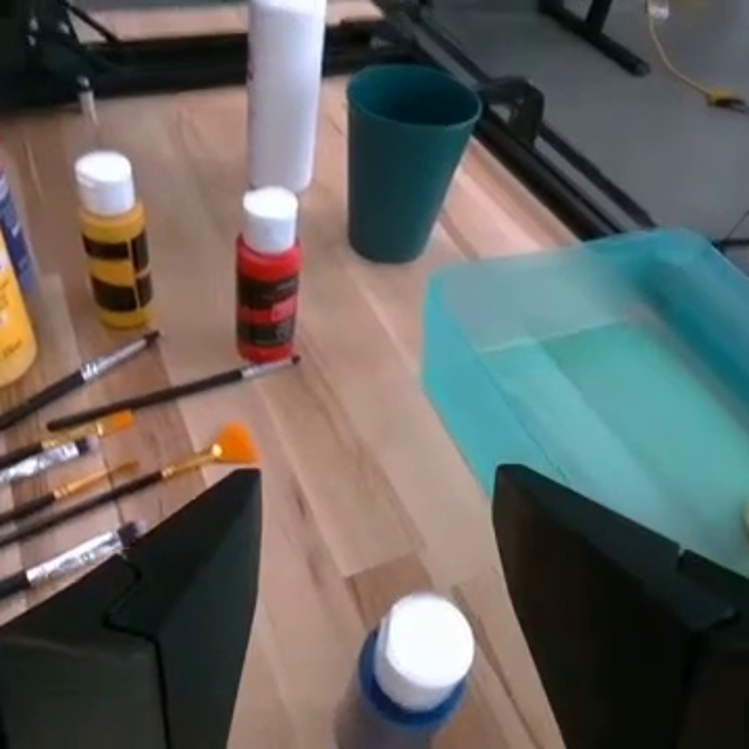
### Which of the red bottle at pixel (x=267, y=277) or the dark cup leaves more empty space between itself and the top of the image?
The red bottle

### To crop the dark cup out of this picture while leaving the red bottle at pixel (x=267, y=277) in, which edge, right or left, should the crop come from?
Right

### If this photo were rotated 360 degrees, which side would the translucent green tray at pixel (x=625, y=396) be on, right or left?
Right

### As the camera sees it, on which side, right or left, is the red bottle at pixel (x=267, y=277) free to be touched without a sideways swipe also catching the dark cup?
Left

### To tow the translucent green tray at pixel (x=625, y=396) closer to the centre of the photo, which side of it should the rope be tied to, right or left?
Left

